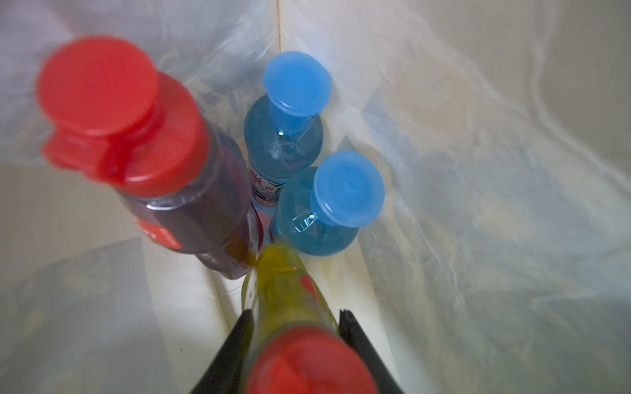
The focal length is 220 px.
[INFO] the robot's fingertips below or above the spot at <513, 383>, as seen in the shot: Above.
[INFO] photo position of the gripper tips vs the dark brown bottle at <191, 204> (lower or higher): Lower.
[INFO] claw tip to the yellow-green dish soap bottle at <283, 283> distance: 0.8 in.
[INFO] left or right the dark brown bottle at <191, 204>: Left.
